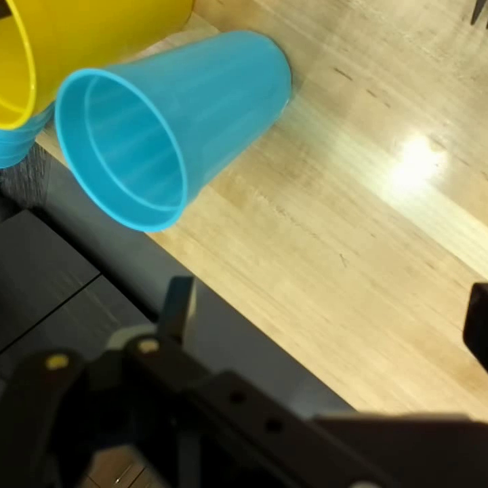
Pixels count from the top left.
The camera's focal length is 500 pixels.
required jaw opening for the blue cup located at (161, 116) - 63 mm
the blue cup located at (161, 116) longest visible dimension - 116 mm
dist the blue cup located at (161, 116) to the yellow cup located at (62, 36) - 67 mm
